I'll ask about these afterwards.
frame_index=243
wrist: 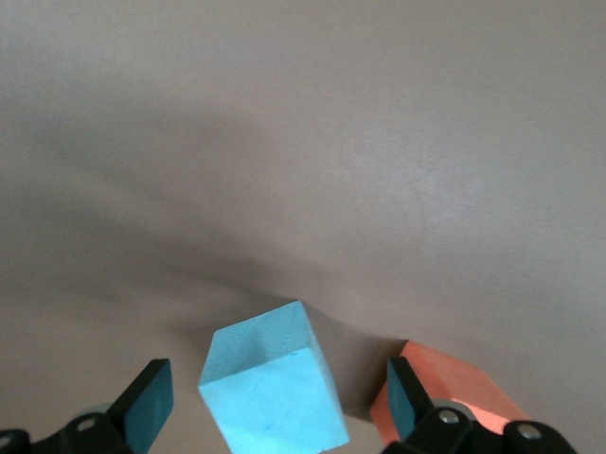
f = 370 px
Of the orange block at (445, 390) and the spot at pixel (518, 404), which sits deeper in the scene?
the spot at pixel (518, 404)
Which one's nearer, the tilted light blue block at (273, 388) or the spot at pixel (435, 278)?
the tilted light blue block at (273, 388)
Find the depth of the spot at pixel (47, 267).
22 cm
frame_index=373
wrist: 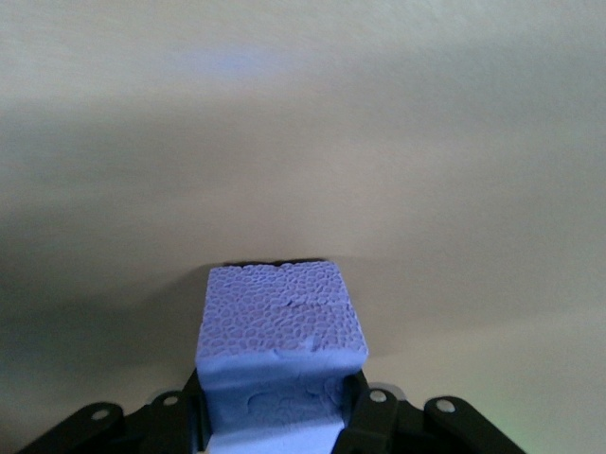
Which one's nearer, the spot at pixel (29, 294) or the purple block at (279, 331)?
the purple block at (279, 331)
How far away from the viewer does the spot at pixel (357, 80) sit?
14 cm
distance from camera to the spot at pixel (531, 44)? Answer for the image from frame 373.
15 cm
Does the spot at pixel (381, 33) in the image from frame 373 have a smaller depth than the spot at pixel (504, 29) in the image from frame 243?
yep
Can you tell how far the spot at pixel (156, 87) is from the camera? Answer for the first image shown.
20 cm
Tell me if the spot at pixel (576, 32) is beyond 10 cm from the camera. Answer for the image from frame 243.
yep
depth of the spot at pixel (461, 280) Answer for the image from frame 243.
24 cm
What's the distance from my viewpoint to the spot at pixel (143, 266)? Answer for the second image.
17 cm
